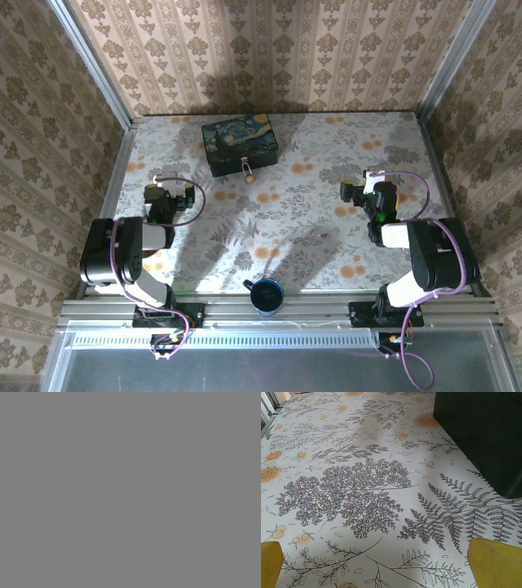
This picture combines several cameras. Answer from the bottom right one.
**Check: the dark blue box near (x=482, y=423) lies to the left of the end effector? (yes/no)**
No

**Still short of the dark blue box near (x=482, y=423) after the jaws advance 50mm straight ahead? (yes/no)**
Yes

